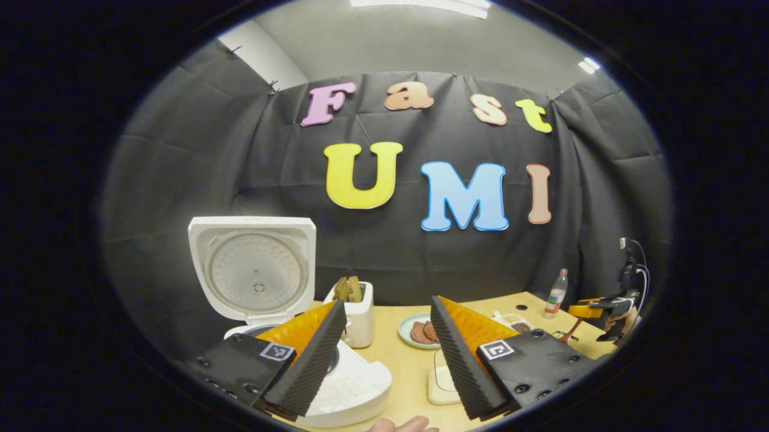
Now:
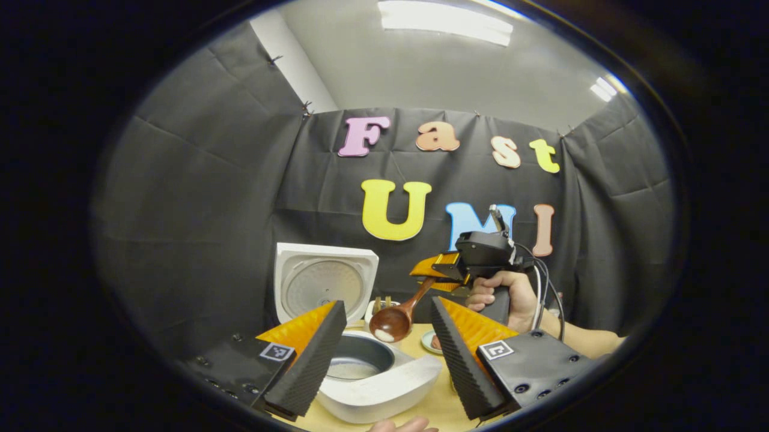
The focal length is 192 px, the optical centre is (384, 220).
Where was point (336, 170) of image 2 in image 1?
[298, 141]
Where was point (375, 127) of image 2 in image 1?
[339, 93]
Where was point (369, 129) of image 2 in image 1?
[334, 96]
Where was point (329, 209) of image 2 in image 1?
[291, 181]
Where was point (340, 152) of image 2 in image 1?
[303, 122]
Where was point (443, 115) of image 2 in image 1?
[415, 76]
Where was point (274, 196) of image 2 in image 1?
[239, 177]
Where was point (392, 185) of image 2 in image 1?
[357, 147]
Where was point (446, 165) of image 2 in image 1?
[419, 123]
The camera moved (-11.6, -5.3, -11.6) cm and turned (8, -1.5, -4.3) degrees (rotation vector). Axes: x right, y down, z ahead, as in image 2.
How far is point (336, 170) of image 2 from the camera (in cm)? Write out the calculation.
Same point in image 1: (298, 141)
Lens distortion: too large to triangulate
Depth ≈ 103.1 cm
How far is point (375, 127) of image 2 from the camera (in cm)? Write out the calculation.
Same point in image 1: (339, 93)
Lens distortion: too large to triangulate
Depth ≈ 108.4 cm
